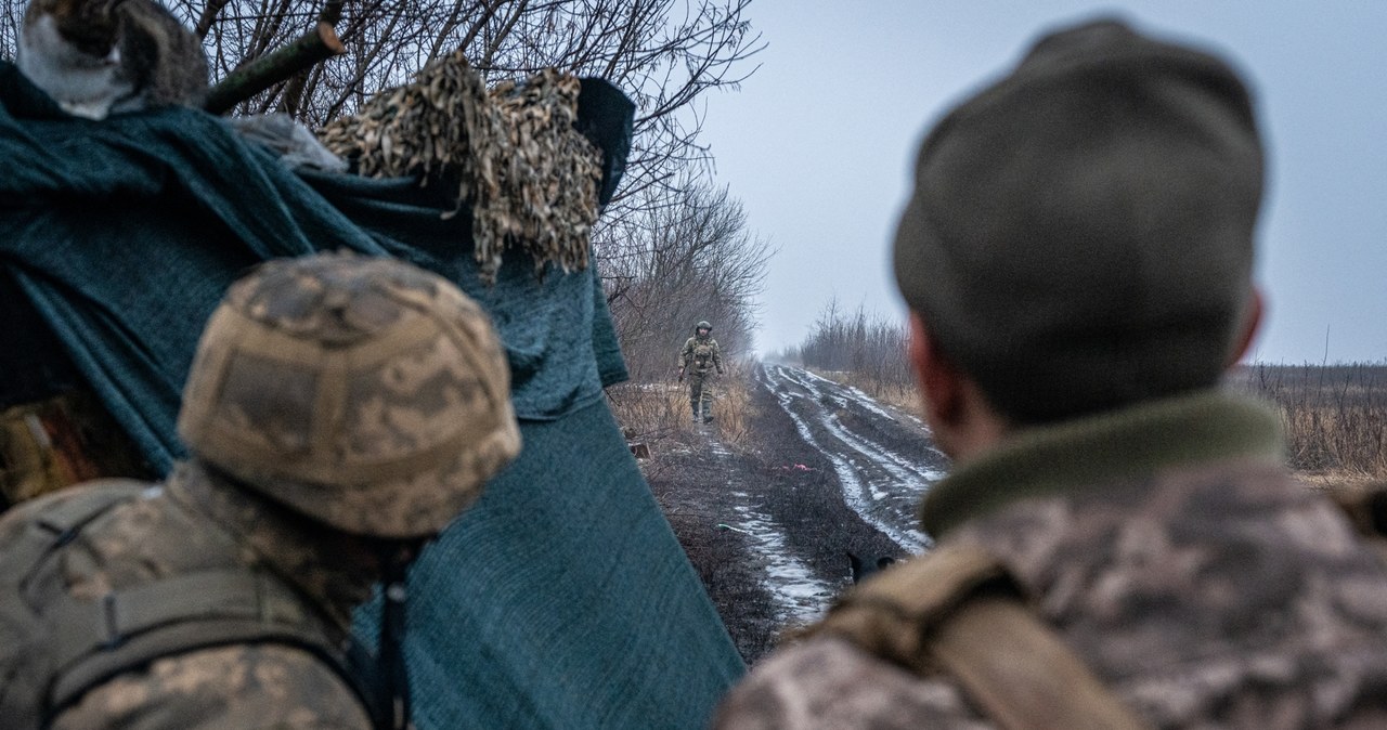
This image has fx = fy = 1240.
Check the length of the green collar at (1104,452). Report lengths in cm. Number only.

18.9

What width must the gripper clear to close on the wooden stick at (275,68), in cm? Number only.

3.4

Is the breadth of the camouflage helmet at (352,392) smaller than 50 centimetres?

Yes

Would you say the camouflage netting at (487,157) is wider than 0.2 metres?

Yes

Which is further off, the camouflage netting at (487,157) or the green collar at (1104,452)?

camouflage netting

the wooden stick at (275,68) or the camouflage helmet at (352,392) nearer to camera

camouflage helmet

